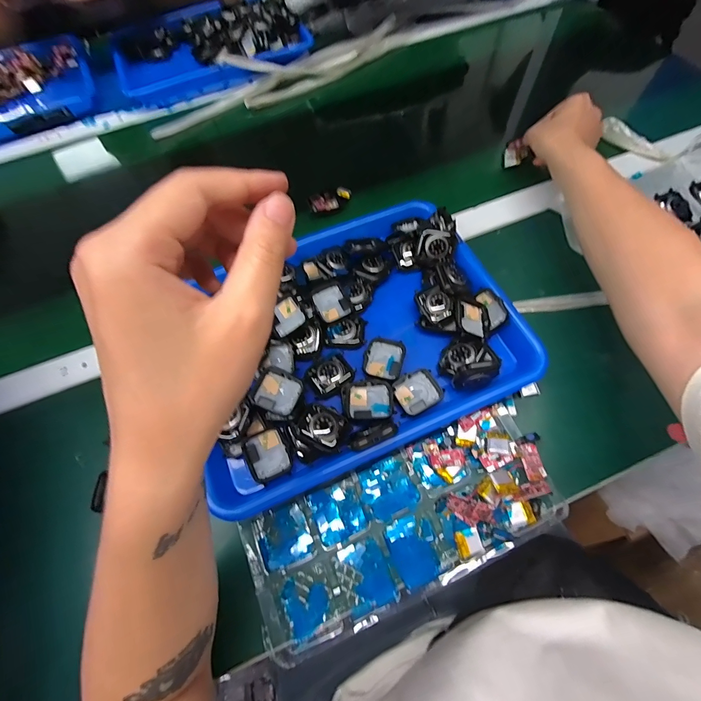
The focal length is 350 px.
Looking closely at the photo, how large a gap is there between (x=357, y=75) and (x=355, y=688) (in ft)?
3.376

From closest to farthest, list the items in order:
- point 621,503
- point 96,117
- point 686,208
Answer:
point 686,208 → point 96,117 → point 621,503

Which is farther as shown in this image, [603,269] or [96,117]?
[96,117]

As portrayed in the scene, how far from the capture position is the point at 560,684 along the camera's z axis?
0.709 ft

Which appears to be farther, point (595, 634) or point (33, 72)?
point (33, 72)

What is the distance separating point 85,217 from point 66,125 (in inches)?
18.28

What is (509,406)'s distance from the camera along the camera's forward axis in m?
0.335

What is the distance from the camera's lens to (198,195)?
12.7cm

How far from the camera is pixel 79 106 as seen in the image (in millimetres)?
589

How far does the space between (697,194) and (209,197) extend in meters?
0.566

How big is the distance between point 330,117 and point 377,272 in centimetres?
60.7

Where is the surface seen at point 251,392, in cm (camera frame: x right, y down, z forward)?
(-8.7, 3.7, 30.9)

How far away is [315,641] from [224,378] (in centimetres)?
25.7

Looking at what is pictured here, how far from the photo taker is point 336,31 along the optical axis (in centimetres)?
63.6

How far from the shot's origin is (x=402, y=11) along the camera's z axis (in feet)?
2.060

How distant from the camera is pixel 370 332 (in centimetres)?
36.3

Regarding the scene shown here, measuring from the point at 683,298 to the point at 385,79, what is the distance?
2.601ft

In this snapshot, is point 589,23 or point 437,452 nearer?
point 437,452

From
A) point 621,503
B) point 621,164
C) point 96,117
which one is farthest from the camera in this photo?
point 621,503

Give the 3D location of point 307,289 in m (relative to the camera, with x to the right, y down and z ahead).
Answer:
(-0.045, -0.064, 0.367)

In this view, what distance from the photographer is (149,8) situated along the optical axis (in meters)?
0.643

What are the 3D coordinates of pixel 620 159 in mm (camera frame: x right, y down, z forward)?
(371, -263, 481)

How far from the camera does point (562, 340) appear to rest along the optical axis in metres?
0.372
